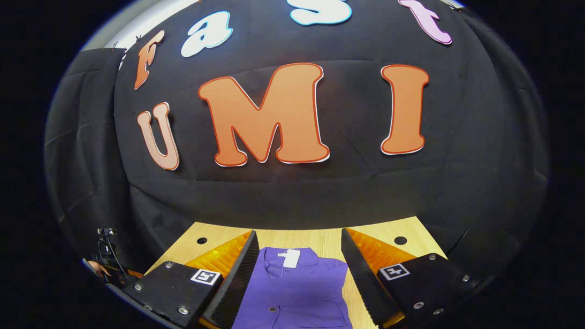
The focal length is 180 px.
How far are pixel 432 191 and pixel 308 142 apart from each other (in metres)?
0.560

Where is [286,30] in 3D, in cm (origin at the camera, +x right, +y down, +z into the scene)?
(-1.8, -39.8, 31.7)

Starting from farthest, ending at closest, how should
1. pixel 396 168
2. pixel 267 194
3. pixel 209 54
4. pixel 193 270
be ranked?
pixel 267 194 > pixel 396 168 > pixel 209 54 > pixel 193 270

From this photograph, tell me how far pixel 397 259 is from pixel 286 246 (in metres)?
0.604

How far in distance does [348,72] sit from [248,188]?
19.89 inches

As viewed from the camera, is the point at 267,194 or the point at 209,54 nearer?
the point at 209,54

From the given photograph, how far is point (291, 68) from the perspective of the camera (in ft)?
1.200

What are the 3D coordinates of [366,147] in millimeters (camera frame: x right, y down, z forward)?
(210, -54, 451)

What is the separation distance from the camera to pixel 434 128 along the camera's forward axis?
1.274 feet

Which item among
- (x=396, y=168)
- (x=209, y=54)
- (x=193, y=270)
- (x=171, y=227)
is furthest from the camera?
(x=171, y=227)

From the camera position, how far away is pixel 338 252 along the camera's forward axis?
21.16 inches

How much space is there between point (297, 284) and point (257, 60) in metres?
0.729

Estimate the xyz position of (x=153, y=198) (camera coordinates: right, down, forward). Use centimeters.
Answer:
(-70.8, 20.1, 65.1)

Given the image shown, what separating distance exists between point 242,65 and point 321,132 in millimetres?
302

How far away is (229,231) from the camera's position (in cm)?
70.1

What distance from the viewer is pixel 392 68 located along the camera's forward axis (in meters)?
0.325

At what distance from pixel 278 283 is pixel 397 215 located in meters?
0.558

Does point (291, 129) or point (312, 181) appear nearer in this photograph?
point (291, 129)

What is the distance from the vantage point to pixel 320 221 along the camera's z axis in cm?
64.6

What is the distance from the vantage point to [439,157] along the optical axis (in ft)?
1.432

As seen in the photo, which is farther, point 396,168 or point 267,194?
point 267,194

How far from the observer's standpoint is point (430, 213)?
57.7 cm

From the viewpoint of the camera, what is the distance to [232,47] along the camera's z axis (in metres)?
0.353
